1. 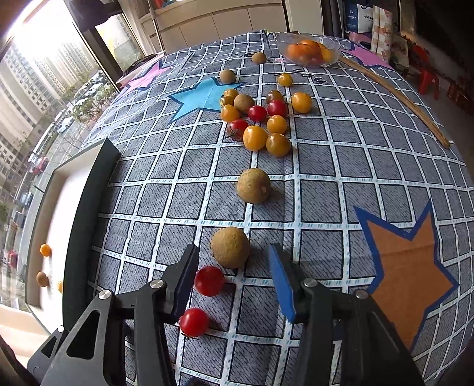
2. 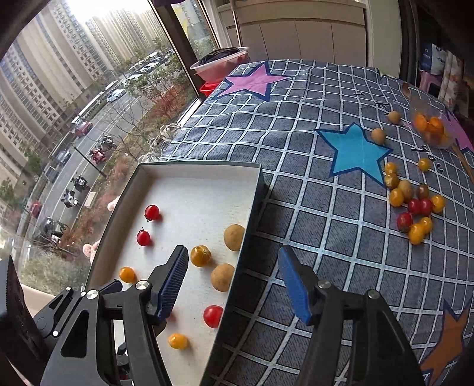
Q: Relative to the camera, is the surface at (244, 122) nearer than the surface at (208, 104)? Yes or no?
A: Yes
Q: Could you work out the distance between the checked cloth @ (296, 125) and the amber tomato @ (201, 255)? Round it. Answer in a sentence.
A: Going straight from the checked cloth @ (296, 125) to the amber tomato @ (201, 255) covers 0.25 m.
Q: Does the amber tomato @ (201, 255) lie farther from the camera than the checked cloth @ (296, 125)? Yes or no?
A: No
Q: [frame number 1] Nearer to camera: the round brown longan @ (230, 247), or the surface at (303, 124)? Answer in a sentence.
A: Of the round brown longan @ (230, 247) and the surface at (303, 124), the shallower in depth is the round brown longan @ (230, 247).
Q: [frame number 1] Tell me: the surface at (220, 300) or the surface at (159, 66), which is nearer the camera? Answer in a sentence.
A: From the camera's viewpoint, the closer of the surface at (220, 300) and the surface at (159, 66) is the surface at (220, 300).
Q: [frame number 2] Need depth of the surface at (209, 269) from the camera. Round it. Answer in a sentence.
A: The depth of the surface at (209, 269) is 0.19 m.
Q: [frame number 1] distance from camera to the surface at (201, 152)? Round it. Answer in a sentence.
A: The estimated depth of the surface at (201, 152) from the camera is 0.19 m.
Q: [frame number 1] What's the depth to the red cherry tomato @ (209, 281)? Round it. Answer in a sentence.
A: The depth of the red cherry tomato @ (209, 281) is 0.11 m.
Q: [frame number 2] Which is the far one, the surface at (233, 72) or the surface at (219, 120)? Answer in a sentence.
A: In terms of distance to the camera, between the surface at (233, 72) and the surface at (219, 120) the larger belongs to the surface at (233, 72).
